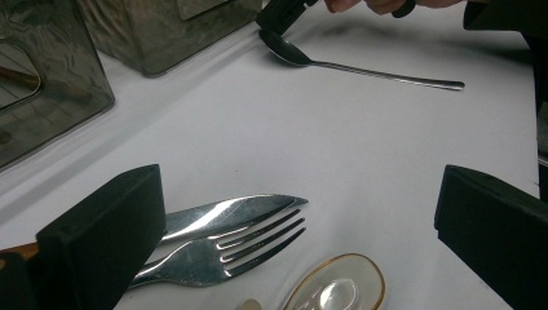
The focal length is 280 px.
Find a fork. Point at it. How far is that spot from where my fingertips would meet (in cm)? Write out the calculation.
Where the fingertips would meet: at (298, 173), depth ≈ 11.4 cm
Fork: at (197, 266), depth ≈ 12.6 cm
Forward = object depth - fingertip depth = 12.6 - 11.4 = 1.2 cm
Right of the fingertips ≈ -4.4 cm
Down from the fingertips ≈ 4.3 cm
Straight-line distance = √(forward² + right² + down²) = √(1.2² + (-4.4)² + 4.3²) = 6.3 cm
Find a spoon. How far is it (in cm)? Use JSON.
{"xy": [284, 49], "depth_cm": 23.6}
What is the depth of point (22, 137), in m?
0.151
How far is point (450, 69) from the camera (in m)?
0.267
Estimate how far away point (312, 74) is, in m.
0.239
